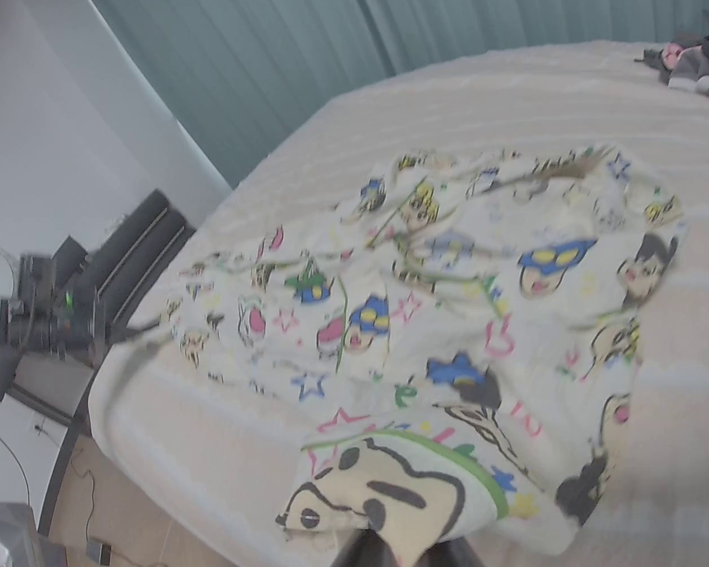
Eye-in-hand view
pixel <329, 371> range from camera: 19.7 cm
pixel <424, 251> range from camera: 22.7 cm
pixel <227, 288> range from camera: 35.3 cm
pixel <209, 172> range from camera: 224.6 cm
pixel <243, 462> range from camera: 18.5 cm
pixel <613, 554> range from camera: 5.9 cm
